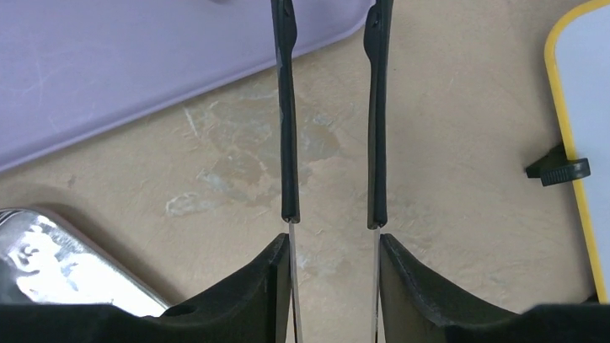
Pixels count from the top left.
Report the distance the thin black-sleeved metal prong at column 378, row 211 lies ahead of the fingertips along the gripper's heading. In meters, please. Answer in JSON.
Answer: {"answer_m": 0.007}
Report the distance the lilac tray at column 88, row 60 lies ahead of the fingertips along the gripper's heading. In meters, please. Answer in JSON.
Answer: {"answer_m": 0.100}
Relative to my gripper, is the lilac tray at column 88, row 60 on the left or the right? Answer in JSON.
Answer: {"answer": "left"}
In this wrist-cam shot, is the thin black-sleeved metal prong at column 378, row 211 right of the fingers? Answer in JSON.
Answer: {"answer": true}
